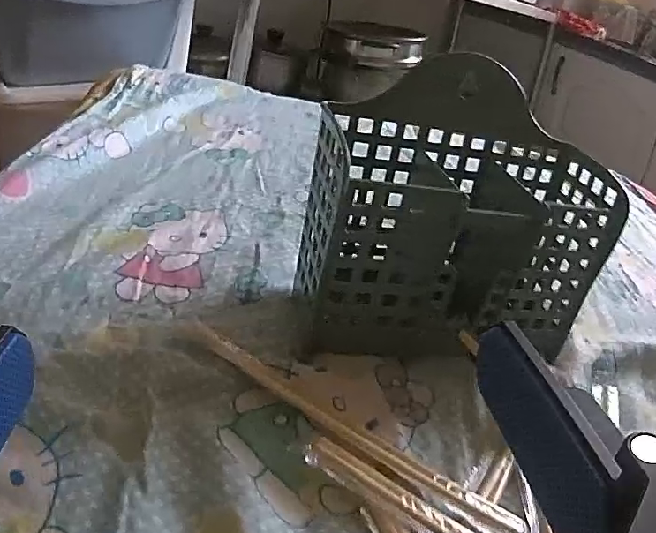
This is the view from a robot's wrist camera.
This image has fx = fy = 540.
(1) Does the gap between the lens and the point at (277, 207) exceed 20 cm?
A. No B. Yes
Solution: B. Yes
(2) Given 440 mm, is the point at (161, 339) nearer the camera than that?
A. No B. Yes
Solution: B. Yes
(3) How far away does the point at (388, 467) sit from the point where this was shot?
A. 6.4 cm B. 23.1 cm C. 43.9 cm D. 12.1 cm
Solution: B. 23.1 cm
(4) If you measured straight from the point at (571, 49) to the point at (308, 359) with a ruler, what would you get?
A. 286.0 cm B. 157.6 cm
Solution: B. 157.6 cm
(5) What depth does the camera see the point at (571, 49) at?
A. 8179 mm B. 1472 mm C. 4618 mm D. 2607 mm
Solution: B. 1472 mm
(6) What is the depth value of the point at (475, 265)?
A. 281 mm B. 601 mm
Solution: A. 281 mm
